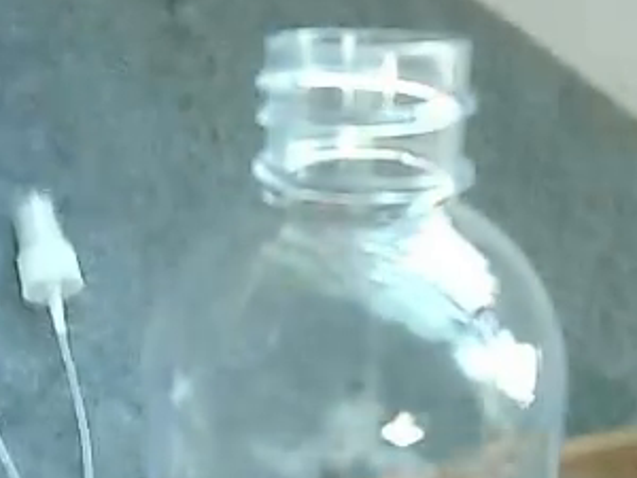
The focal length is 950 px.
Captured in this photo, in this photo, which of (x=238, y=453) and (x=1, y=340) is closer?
(x=238, y=453)

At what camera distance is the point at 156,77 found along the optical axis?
0.428 m

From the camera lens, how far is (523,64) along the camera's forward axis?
1.600 feet

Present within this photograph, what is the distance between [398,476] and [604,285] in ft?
1.116

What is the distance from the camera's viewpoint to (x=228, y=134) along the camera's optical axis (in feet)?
1.394

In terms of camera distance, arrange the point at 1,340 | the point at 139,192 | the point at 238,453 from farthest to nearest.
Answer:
the point at 139,192 → the point at 1,340 → the point at 238,453

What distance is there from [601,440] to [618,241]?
0.410 feet

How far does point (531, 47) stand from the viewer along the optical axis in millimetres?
493

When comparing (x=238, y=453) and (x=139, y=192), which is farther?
(x=139, y=192)

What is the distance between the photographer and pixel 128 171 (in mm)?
404

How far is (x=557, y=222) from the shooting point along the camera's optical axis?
451 mm

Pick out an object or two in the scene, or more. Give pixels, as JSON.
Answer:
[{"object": "clear open-necked bottle", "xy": [351, 394]}]

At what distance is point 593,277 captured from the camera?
17.45 inches

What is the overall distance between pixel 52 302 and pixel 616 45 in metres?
0.291

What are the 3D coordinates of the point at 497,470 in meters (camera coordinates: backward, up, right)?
(-0.125, -0.030, 0.024)

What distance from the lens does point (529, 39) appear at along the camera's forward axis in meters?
0.496

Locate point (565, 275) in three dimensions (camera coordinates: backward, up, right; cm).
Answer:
(-44.0, -1.7, 11.2)

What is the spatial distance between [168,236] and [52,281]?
58 mm
